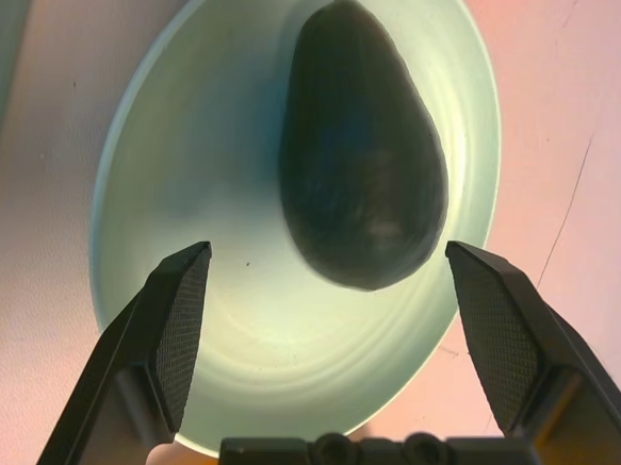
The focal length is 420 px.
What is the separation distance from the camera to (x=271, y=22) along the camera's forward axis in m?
0.13

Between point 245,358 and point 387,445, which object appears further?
point 245,358

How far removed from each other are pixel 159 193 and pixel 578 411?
4.54 inches

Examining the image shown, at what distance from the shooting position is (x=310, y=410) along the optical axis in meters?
0.18

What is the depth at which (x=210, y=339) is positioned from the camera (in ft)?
0.50

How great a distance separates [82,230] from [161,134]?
3.5 centimetres

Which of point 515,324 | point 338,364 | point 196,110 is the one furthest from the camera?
point 338,364

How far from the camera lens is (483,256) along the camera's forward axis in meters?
0.11

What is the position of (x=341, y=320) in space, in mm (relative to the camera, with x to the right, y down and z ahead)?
(14, 40, 191)

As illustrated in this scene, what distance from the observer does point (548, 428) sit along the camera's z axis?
0.08 meters

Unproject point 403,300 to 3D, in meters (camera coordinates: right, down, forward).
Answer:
(0.045, 0.033, 0.207)

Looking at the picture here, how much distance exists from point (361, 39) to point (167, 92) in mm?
60

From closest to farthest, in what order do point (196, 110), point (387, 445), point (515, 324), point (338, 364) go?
point (387, 445) → point (515, 324) → point (196, 110) → point (338, 364)

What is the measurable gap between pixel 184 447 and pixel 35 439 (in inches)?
2.14

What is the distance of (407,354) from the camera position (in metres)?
0.21

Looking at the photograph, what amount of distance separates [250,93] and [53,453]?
0.359 ft

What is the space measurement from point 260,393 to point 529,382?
11.6cm

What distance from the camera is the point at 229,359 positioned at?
160 millimetres

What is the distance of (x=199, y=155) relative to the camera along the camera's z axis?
0.13 metres

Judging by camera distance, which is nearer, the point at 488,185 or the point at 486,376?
the point at 486,376

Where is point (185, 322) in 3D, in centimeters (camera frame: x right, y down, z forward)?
(-3.1, 2.2, 10.3)

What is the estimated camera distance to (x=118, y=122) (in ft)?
0.37

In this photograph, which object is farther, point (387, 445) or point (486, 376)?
point (486, 376)
